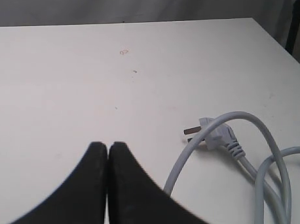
> Determine how far the end effector tips are from the plug at (212, 134).
Approximately 24.8 cm
